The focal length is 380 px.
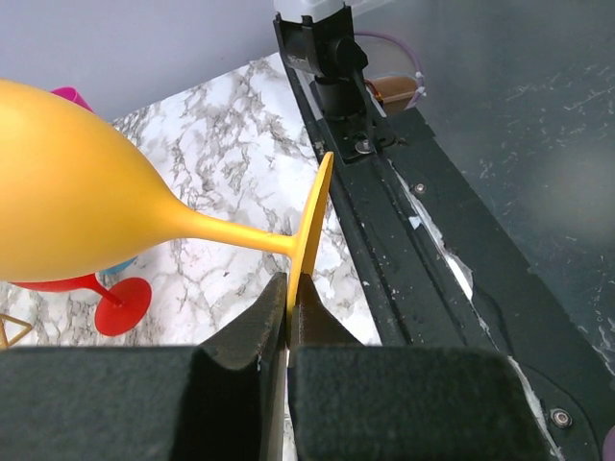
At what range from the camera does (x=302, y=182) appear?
1.566ft

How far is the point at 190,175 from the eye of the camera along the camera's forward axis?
55.4 cm

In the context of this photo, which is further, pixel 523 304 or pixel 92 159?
pixel 523 304

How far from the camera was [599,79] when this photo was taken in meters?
0.434

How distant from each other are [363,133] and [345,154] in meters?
0.040

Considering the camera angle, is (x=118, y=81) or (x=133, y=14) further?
(x=118, y=81)

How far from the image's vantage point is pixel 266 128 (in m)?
0.568

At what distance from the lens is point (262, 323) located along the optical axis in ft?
0.307

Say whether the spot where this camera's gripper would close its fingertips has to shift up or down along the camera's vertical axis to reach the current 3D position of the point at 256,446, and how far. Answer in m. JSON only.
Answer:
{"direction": "down", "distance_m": 0.018}

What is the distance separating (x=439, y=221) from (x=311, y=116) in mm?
267

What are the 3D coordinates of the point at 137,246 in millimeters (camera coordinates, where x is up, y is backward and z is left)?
(-4, -142, 65)

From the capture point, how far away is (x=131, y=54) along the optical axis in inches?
26.80

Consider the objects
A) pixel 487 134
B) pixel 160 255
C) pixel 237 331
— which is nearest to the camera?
pixel 237 331

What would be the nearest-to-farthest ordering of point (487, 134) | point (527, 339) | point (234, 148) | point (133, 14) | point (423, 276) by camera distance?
point (527, 339) → point (423, 276) → point (487, 134) → point (234, 148) → point (133, 14)

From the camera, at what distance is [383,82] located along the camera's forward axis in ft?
1.813

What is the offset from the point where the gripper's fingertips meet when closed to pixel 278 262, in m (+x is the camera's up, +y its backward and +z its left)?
(-0.011, -0.265, 0.029)

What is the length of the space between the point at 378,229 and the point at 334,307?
3.94 inches

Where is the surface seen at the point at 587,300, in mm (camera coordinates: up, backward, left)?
(-53, -303, -225)

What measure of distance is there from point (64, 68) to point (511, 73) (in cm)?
73.6

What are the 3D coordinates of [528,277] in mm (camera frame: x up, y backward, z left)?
(-37, -327, -191)

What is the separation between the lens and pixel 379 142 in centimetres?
46.7

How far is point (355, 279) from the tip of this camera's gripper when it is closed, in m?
0.234

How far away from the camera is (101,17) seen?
0.629 metres

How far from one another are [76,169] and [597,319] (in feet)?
1.176

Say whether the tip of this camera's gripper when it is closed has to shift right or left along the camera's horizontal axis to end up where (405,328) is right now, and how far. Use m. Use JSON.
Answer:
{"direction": "right", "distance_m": 0.091}

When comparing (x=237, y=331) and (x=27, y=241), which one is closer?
(x=237, y=331)

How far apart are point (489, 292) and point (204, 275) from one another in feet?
0.983
